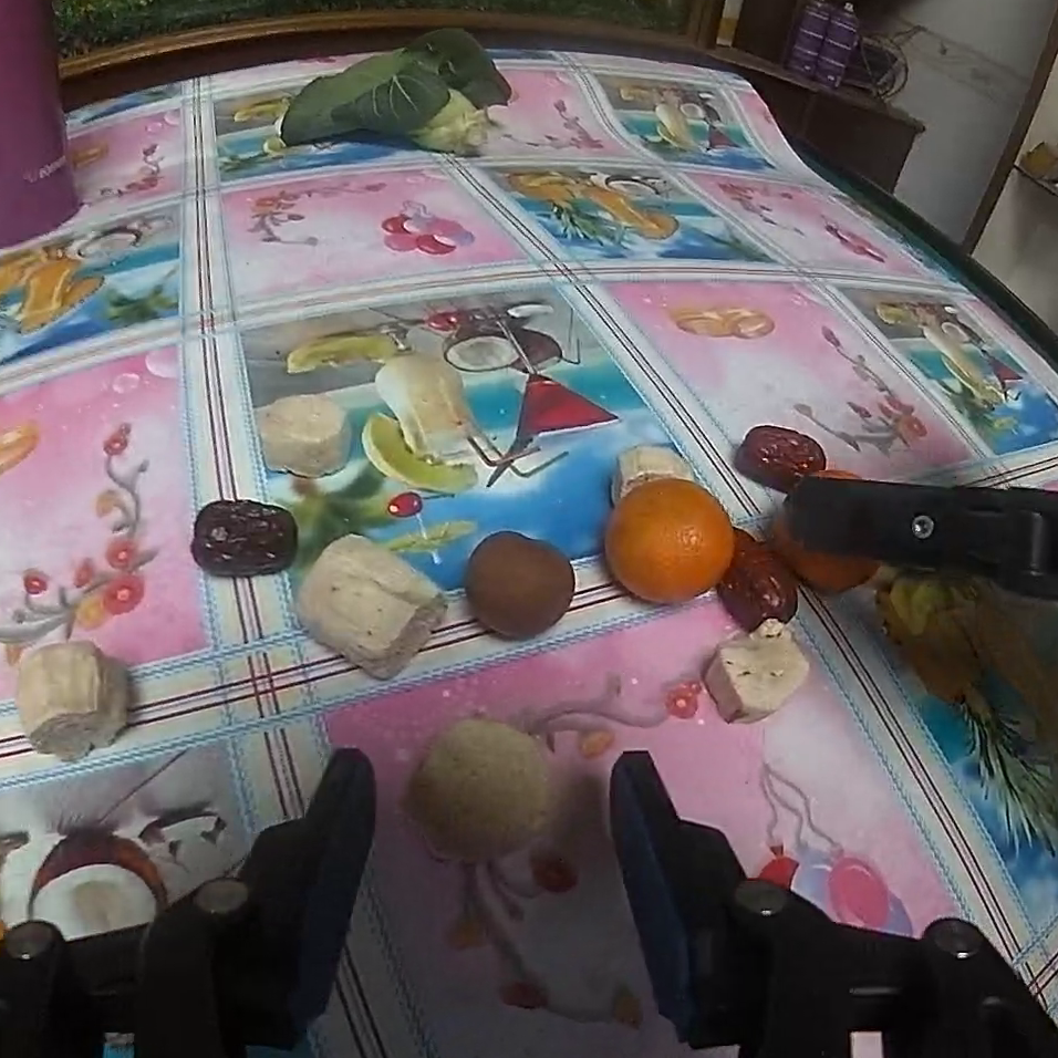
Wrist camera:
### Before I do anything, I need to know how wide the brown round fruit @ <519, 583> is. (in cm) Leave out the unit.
2.5

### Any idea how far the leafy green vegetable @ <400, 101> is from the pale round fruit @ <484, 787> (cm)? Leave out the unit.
38.1

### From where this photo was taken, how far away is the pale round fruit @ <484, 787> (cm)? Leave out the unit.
12.3

